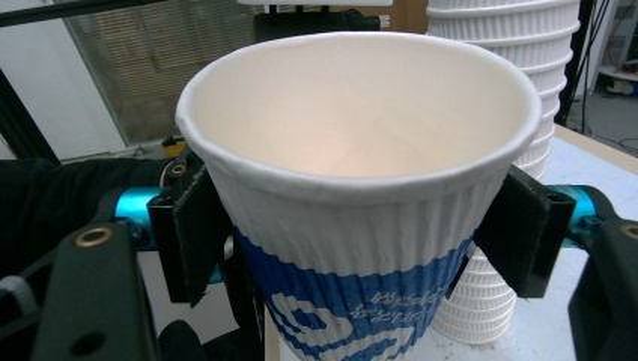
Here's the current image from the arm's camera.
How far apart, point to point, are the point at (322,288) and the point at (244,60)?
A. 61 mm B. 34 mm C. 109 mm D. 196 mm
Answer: A. 61 mm
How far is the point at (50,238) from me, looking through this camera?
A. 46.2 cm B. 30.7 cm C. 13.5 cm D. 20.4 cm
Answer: B. 30.7 cm
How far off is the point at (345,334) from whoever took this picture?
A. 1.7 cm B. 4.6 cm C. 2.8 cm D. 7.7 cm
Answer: D. 7.7 cm
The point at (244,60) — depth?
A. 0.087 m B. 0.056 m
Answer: A. 0.087 m
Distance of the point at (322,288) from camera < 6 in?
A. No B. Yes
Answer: B. Yes
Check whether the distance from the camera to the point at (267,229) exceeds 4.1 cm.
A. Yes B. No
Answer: A. Yes
